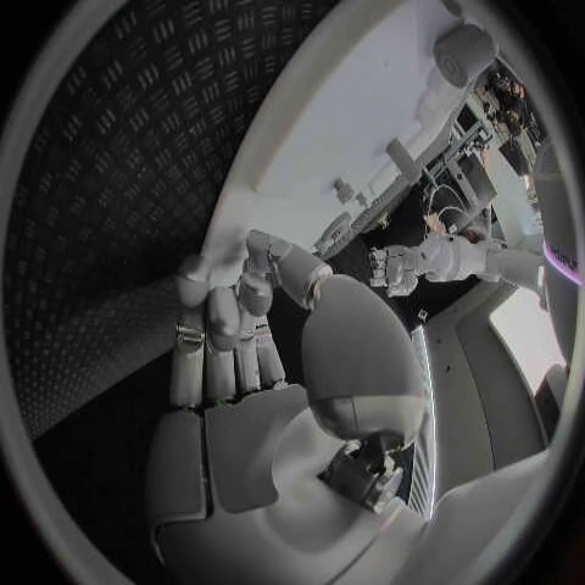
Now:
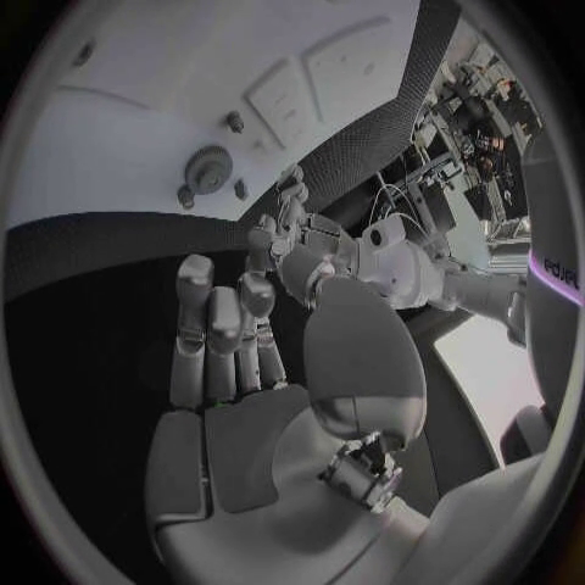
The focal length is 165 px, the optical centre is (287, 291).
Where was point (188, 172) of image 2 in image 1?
[328, 232]
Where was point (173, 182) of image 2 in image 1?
[314, 238]
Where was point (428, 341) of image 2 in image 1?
[483, 315]
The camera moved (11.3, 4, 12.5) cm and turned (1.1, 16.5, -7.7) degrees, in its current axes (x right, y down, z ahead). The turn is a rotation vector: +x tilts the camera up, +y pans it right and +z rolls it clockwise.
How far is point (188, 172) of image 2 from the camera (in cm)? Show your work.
Match in image 1: (328, 232)
Lens distortion: too large to triangulate
Estimated depth ≈ 14.8 cm
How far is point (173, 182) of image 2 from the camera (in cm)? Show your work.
Match in image 1: (314, 238)
Lens distortion: too large to triangulate
Estimated depth ≈ 15.3 cm
